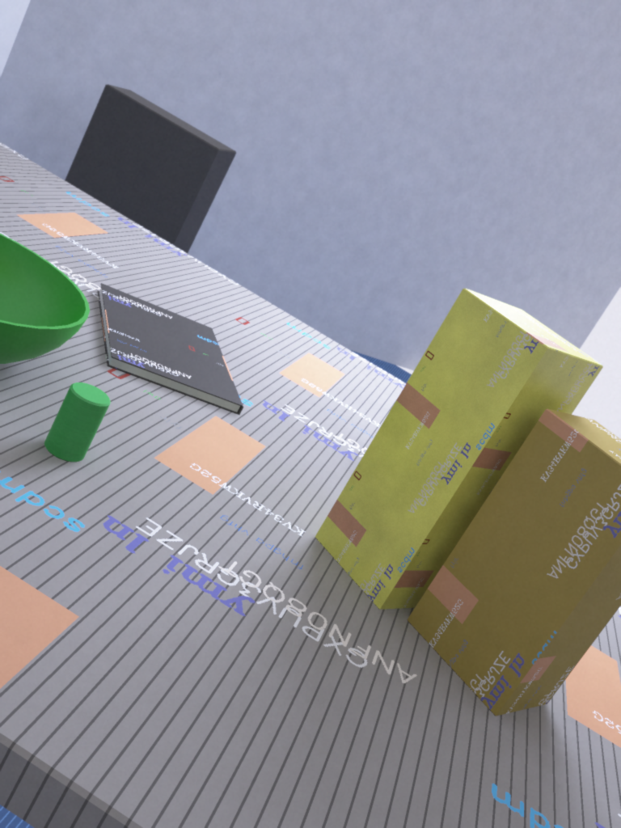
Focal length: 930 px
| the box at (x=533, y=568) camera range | 560 mm. |
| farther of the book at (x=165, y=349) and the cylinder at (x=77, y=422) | The book. |
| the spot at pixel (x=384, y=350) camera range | 5181 mm. |
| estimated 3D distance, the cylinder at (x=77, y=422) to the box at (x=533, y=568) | 290 mm. |
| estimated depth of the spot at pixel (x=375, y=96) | 4306 mm. |
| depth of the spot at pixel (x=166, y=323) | 883 mm. |
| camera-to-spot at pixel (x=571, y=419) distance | 574 mm. |
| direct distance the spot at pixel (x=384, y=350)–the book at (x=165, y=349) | 4406 mm. |
